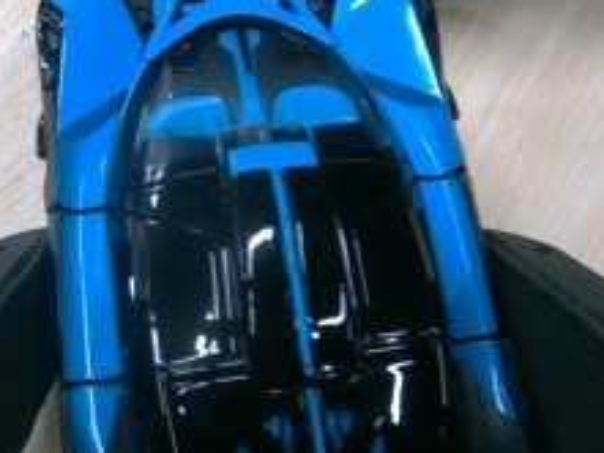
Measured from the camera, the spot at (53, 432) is 9 centimeters away.
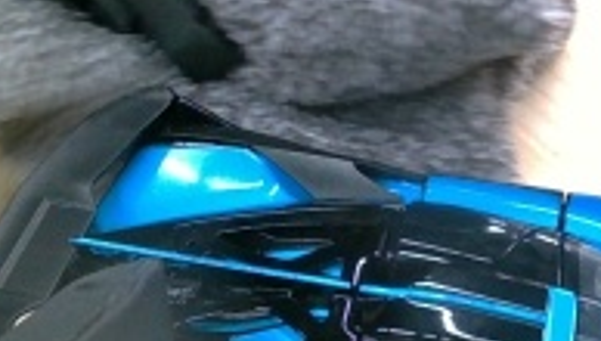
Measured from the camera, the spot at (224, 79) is 13 centimeters away.
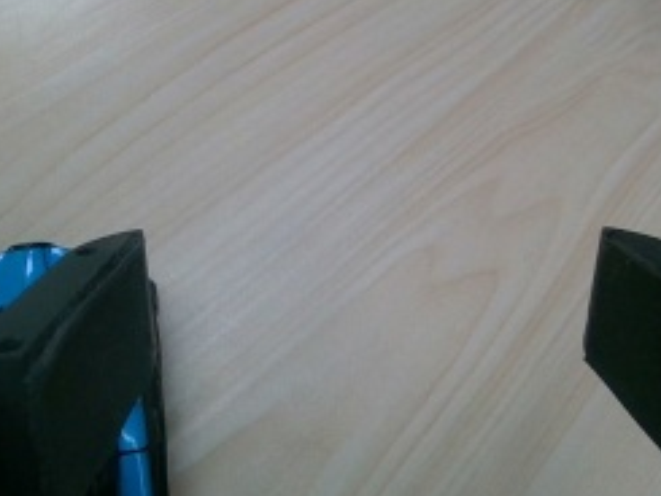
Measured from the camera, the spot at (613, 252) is 9 centimeters away.
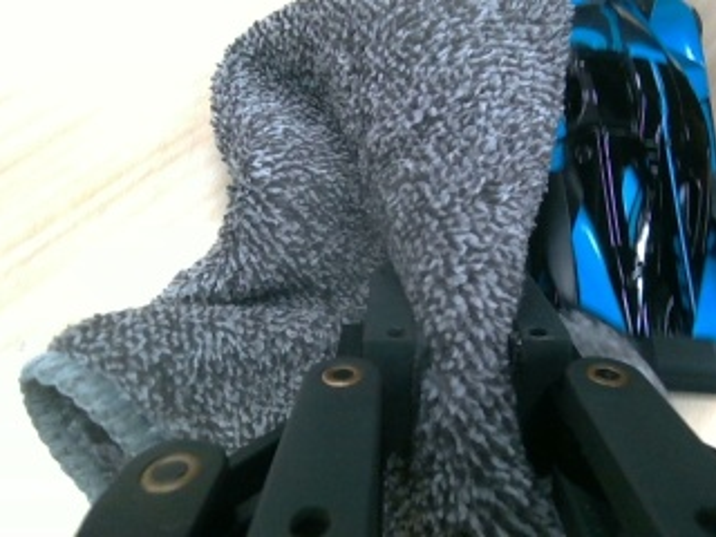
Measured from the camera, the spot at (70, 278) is 12 centimeters away.
